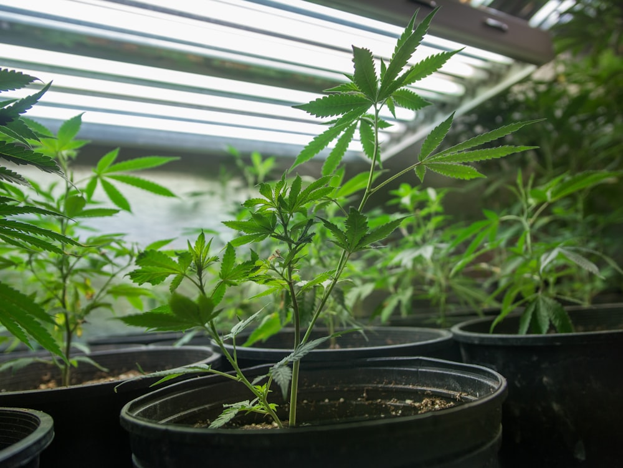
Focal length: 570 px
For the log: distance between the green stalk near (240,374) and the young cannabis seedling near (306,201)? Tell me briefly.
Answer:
Somewhere around 13.2 cm.
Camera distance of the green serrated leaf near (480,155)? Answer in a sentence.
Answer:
The green serrated leaf near (480,155) sits about 42.8 cm away.
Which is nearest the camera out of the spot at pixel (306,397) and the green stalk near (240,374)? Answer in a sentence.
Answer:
The green stalk near (240,374) is in front.
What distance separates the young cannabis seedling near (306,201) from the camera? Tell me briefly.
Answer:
Estimated at 41.4 cm.
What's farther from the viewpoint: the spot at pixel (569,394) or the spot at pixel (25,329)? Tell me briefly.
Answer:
The spot at pixel (569,394).
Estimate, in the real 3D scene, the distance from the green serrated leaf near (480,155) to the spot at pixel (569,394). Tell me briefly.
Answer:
Roughly 28.7 cm.
